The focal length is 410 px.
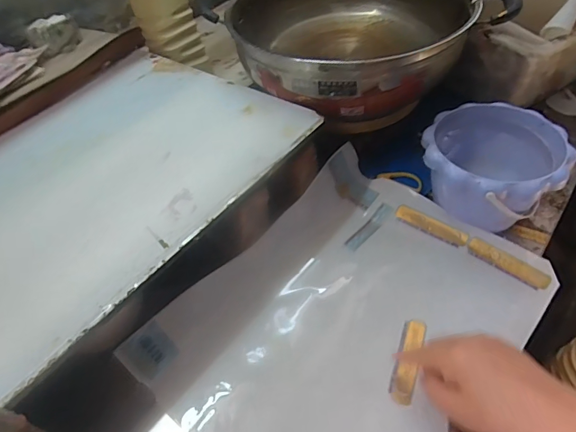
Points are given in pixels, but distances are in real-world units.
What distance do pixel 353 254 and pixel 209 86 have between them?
30.8 cm

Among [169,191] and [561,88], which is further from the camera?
[561,88]

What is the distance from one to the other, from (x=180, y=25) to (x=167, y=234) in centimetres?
41.8

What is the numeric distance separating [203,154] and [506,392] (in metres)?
0.381

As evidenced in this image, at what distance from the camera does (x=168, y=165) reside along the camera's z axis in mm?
485

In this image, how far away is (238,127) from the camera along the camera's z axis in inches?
20.36

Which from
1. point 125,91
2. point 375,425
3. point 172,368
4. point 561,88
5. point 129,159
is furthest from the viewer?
point 561,88

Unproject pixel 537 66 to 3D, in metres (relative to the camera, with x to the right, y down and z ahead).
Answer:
(0.342, -0.206, 0.571)

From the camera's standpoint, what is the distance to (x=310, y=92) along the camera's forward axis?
19.79 inches

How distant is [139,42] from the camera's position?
709 millimetres

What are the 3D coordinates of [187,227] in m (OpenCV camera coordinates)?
(-0.101, 0.011, 0.416)

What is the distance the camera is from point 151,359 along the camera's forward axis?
448mm

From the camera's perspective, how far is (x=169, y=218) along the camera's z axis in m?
0.426

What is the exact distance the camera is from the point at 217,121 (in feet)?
1.752

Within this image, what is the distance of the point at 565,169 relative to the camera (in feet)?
1.415

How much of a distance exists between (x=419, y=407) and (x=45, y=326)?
13.87 inches

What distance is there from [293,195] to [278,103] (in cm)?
12.2

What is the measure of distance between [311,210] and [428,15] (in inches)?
13.06

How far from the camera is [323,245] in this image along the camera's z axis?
54.3 centimetres

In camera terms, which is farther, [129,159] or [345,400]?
[129,159]

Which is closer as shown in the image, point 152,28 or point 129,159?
point 129,159

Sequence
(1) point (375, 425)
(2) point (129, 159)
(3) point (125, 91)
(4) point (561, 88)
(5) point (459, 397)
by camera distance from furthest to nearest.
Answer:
1. (4) point (561, 88)
2. (3) point (125, 91)
3. (2) point (129, 159)
4. (1) point (375, 425)
5. (5) point (459, 397)

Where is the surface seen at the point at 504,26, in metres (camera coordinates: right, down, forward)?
(0.296, -0.259, 0.568)
